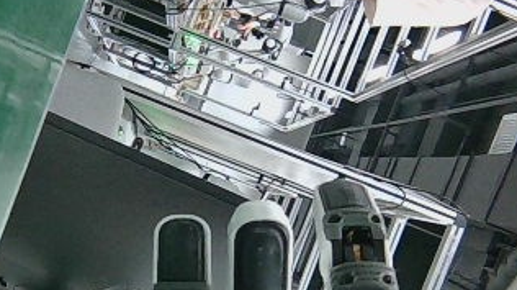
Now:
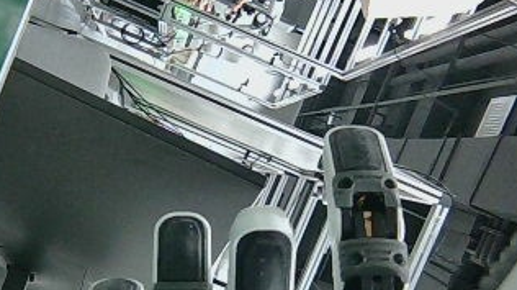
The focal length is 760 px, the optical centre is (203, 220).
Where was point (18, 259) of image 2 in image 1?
out of view
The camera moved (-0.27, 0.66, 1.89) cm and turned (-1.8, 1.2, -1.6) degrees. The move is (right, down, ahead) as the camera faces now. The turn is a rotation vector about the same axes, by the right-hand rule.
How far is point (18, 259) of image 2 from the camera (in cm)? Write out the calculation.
In image 1: out of view, so can't triangulate
Estimated depth ≈ 69.6 cm
